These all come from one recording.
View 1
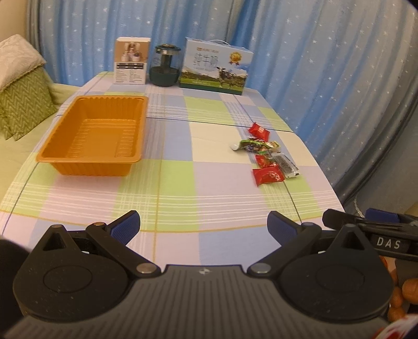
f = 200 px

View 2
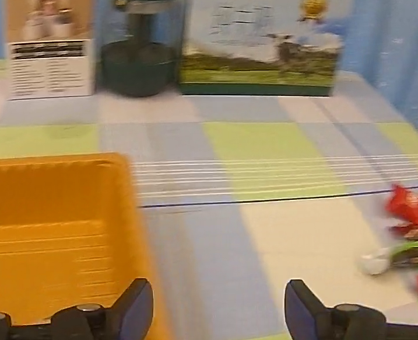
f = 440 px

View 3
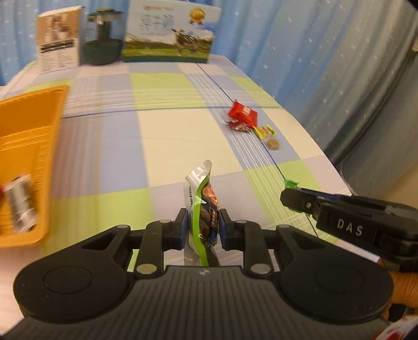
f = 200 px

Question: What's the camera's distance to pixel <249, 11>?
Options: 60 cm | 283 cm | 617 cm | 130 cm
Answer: 60 cm

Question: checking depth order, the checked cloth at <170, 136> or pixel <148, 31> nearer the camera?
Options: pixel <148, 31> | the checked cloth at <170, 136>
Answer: the checked cloth at <170, 136>

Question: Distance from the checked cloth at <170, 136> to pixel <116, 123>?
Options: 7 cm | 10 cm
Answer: 10 cm

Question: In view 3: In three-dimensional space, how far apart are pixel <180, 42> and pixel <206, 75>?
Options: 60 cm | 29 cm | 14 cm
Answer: 14 cm

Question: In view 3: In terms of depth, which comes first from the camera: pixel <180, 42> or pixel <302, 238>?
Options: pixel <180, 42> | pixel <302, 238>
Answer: pixel <302, 238>

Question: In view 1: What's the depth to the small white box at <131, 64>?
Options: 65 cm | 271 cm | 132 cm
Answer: 65 cm

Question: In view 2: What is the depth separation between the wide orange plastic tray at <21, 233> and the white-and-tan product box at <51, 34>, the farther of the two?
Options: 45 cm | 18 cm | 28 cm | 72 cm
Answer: 18 cm

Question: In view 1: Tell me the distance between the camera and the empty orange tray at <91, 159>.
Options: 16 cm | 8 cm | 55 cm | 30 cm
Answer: 30 cm

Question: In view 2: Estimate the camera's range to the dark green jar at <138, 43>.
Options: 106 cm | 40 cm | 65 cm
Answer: 65 cm

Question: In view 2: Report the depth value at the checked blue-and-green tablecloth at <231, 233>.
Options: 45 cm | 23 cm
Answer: 45 cm

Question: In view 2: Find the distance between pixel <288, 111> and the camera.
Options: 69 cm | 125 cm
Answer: 69 cm

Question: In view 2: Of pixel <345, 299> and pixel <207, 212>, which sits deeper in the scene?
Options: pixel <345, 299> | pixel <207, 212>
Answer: pixel <207, 212>

